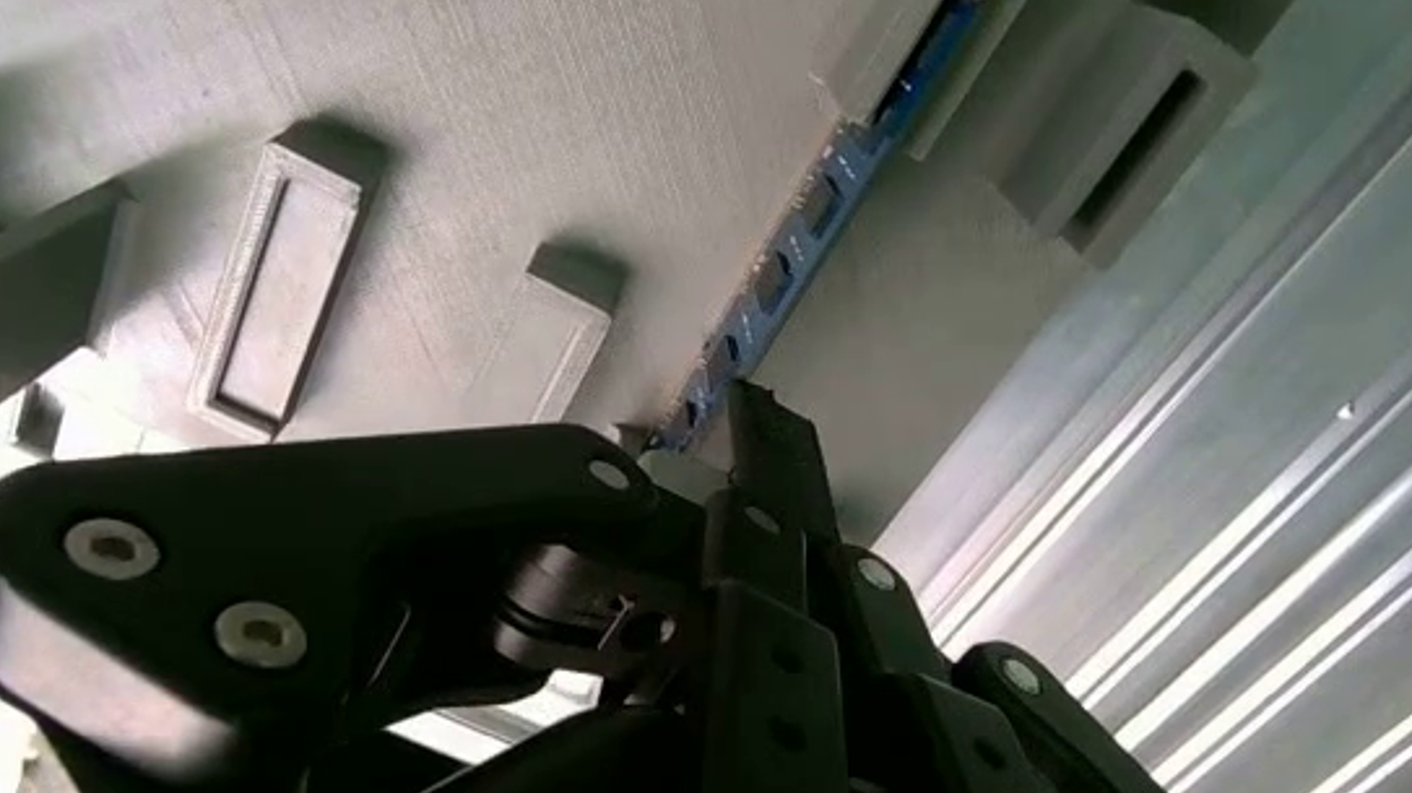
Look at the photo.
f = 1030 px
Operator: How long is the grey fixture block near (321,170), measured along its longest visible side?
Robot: 60 millimeters.
